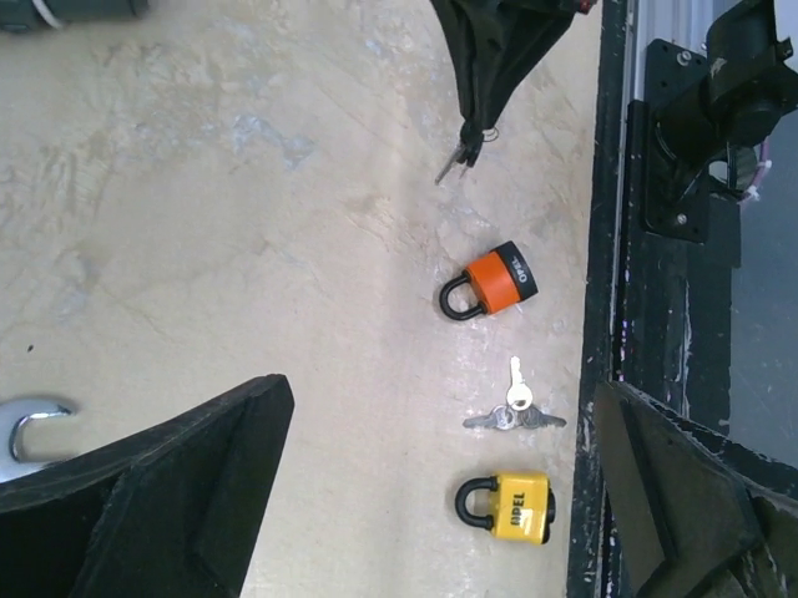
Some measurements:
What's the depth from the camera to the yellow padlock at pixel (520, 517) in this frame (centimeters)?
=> about 36.9 centimeters
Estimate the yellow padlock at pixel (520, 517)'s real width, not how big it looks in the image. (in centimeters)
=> about 4.5 centimeters
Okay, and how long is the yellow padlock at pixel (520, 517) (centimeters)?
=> about 7.1 centimeters
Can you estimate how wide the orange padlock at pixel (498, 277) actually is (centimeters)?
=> about 4.1 centimeters
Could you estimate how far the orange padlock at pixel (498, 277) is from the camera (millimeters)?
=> about 402 millimeters
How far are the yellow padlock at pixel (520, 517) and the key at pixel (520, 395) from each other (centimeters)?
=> about 8.8 centimeters
